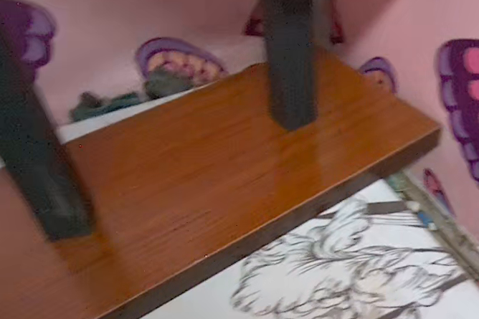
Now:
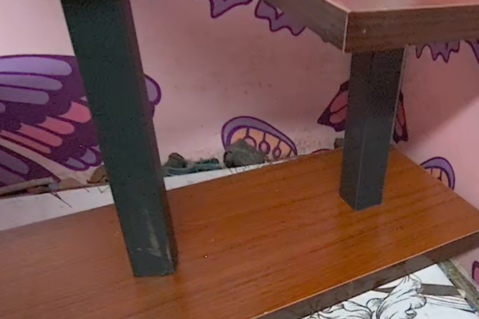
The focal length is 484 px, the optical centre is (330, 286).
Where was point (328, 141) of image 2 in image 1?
[259, 54]
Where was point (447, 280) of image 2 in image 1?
[393, 195]
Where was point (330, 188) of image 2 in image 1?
[260, 110]
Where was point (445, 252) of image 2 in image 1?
[391, 165]
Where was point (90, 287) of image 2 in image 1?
[2, 260]
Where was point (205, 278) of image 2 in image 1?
[128, 231]
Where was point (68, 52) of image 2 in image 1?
out of view
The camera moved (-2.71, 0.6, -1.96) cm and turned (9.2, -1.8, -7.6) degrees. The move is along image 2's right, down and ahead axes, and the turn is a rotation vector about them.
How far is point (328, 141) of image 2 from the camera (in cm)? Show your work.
In image 1: (259, 54)
Lens distortion: small, but non-square pixels can throw off triangulation
Depth by eye ≈ 50.3 cm
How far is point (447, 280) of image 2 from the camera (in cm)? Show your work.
In image 1: (393, 195)
Lens distortion: small, but non-square pixels can throw off triangulation
Depth by eye ≈ 34.0 cm
